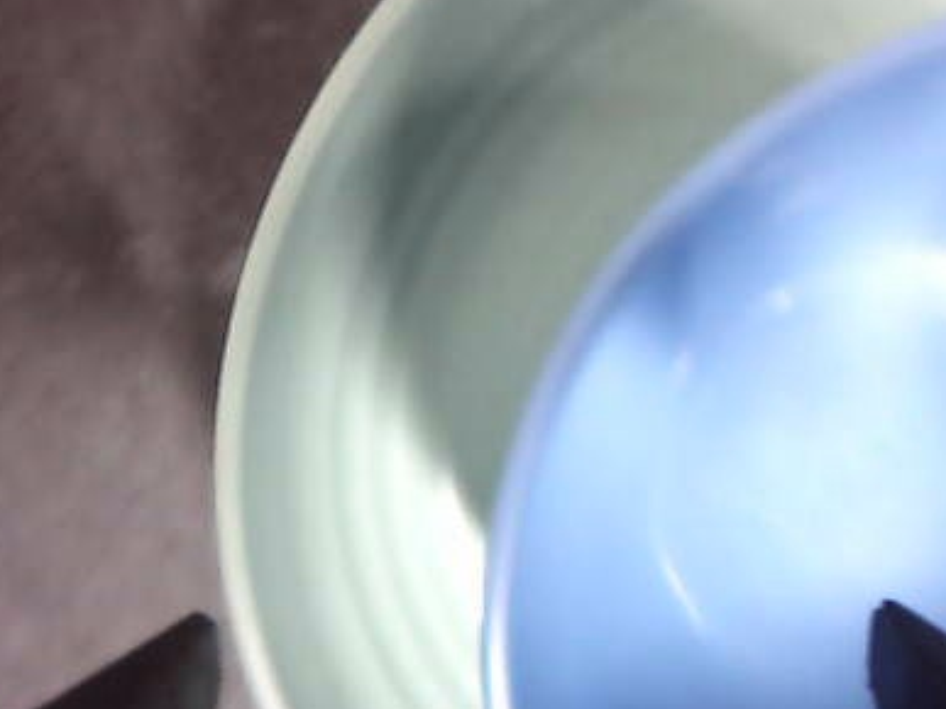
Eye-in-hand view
**Question:** how far to strafe and how far to raise or lower to aim at the plate at (397,275)
In centimeters, please.
**Answer:** 2.3 cm to the left and 2.9 cm up.

**Question:** How far is the bowl at (898,448) from the end effector fingertips in centimeters?
**Answer:** 8.2 cm.

**Question:** Determine if the end effector, advanced 12 cm along its pointing direction, would still be short of the plate at (397,275). Return a boolean.
**Answer:** False

